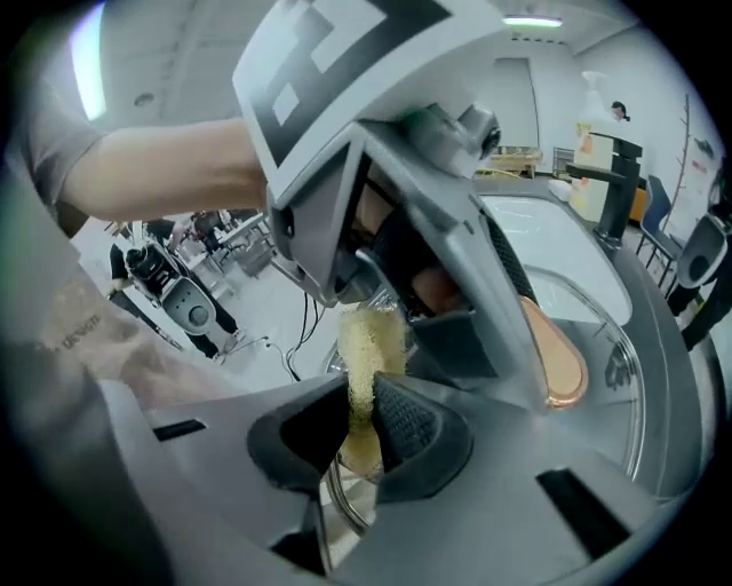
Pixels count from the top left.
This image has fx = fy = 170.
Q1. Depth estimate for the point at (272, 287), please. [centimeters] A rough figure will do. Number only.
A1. 218

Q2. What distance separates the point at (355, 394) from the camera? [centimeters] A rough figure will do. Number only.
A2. 8

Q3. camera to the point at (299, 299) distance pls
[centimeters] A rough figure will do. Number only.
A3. 184

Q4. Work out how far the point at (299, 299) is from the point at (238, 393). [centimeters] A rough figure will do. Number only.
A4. 109

